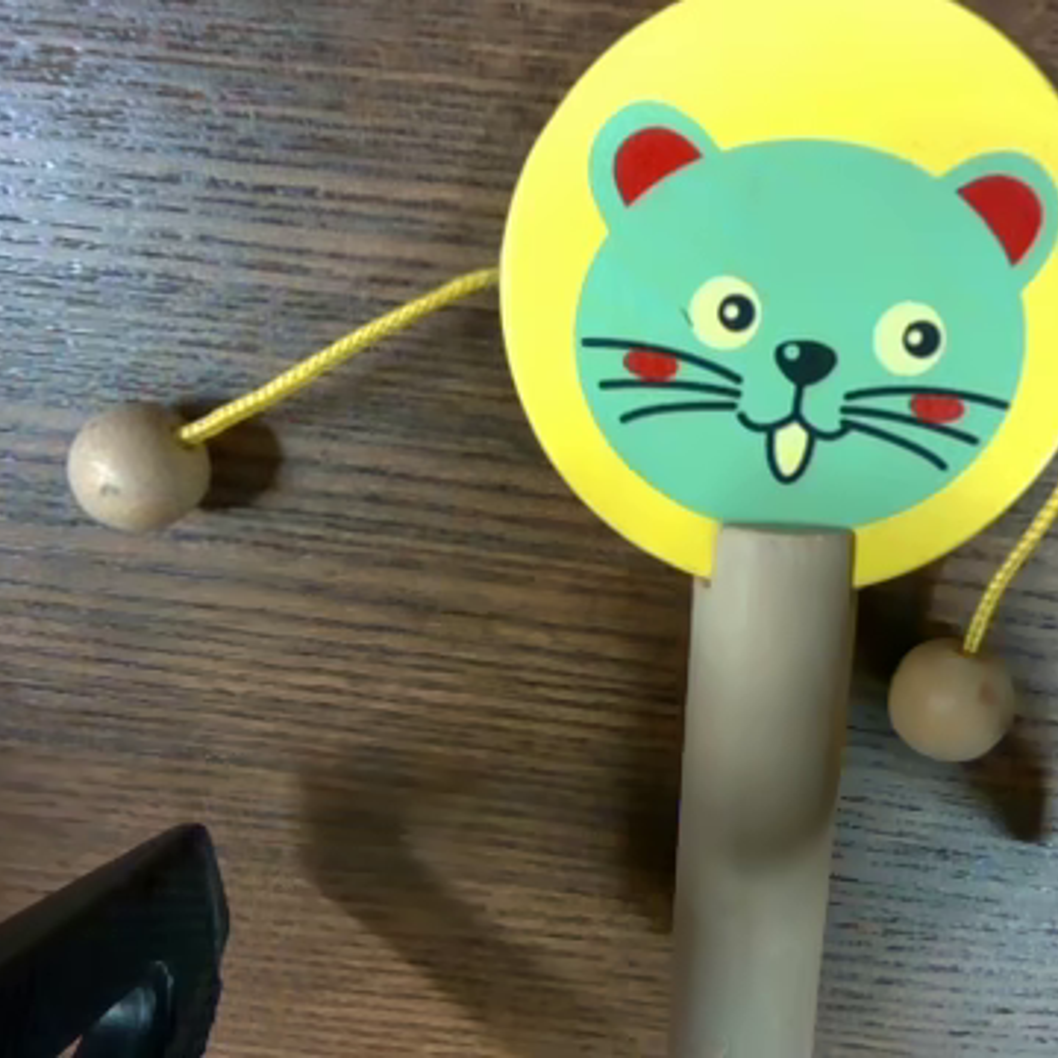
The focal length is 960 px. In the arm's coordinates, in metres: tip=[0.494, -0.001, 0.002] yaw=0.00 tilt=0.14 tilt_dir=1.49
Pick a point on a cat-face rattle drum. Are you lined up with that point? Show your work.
Cat-face rattle drum: at (800, 336)
Where the gripper would land: (665, 876)
Gap right in the image ≈ 0.011 m
Gap up in the image ≈ 0.053 m
Image right, in the arm's axes = (cos(yaw), sin(yaw)) = (cos(0.00), sin(0.00)) = (1.000, 0.000)
Image up, in the arm's axes = (-sin(yaw), cos(yaw)) = (0.000, 1.000)
Move = gap right * image right + gap up * image up = 0.011 * (1.000, 0.000) + 0.053 * (0.000, 1.000) = (0.011, 0.053) m
Goal = tip + move = (0.494, -0.001) + (0.011, 0.053) = (0.505, 0.052) m
Length of the move = sqrt(0.011^2 + 0.053^2) = 0.054 m
Lined up (within 0.02 m)? 0.054 >= 0.02, so no
